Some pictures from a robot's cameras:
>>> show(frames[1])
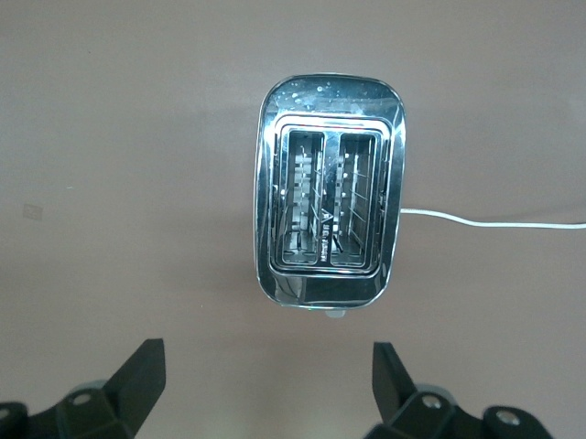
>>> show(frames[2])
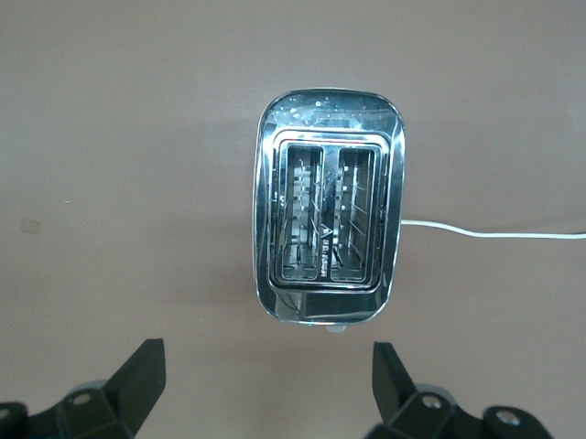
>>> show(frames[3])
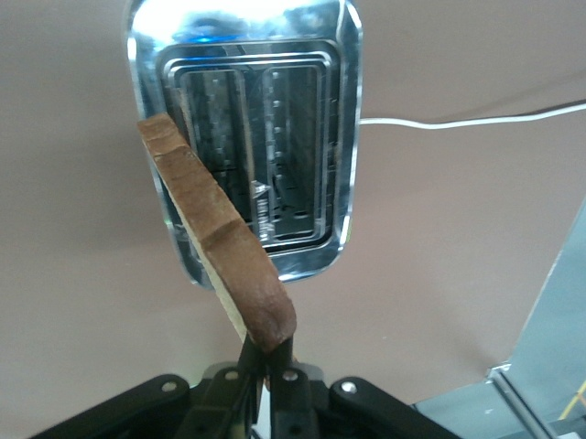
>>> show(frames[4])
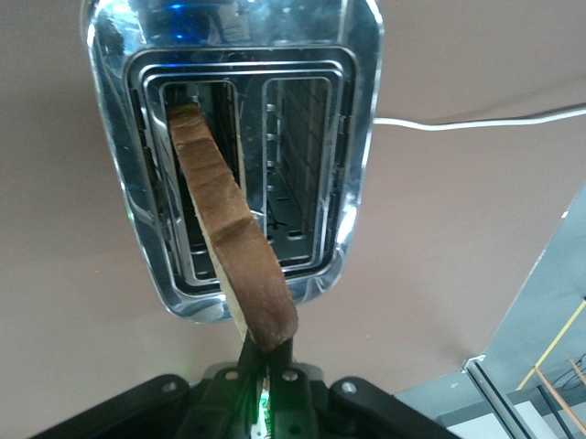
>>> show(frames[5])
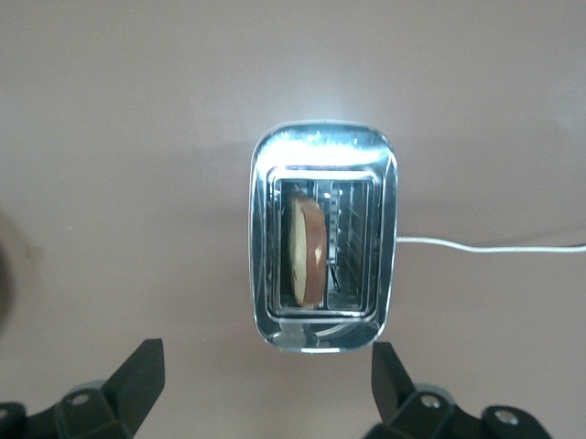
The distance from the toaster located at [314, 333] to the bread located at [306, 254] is 4.4 inches.
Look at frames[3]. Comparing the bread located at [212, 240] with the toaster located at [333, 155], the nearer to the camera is the bread.
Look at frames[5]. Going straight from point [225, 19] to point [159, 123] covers 7.0 inches.
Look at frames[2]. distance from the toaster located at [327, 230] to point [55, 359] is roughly 21.0 inches
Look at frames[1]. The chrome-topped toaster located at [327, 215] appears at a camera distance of 14.6 inches.
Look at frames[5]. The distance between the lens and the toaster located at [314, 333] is 15.2 inches.
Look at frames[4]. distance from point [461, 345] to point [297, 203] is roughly 28.5 inches
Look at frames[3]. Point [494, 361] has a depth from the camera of 33.7 inches.
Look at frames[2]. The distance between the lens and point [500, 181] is 21.3 inches.
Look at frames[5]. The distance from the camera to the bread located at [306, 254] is 12.7 inches.
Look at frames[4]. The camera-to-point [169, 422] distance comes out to 4.1 inches.
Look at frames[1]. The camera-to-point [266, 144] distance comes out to 14.1 inches.
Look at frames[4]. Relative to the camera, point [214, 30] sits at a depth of 6.3 inches.
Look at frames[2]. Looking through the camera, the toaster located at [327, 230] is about 14.4 inches away.
